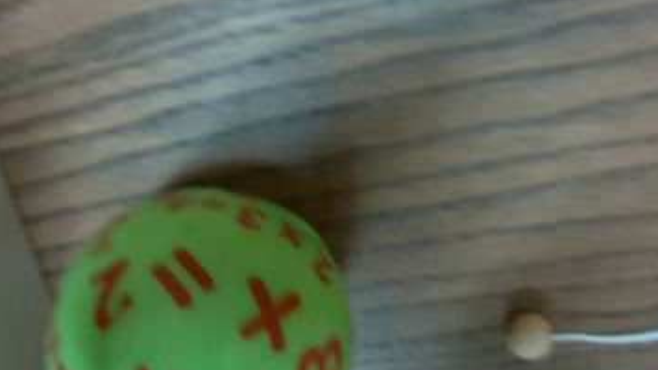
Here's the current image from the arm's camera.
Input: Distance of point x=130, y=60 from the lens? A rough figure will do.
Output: The distance between the camera and point x=130, y=60 comes out to 16 centimeters.
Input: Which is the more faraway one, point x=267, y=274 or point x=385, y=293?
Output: Of point x=267, y=274 and point x=385, y=293, the more remote from the camera is point x=385, y=293.
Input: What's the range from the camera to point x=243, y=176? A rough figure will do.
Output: The camera sees point x=243, y=176 at a depth of 16 centimeters.
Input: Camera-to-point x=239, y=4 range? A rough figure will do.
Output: The camera is separated from point x=239, y=4 by 15 centimeters.
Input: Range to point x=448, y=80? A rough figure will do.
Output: The distance between the camera and point x=448, y=80 comes out to 15 centimeters.
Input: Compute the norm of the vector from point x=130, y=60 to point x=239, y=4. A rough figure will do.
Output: A straight line from point x=130, y=60 to point x=239, y=4 would be 3 centimeters long.
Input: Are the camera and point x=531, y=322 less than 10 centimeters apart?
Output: no
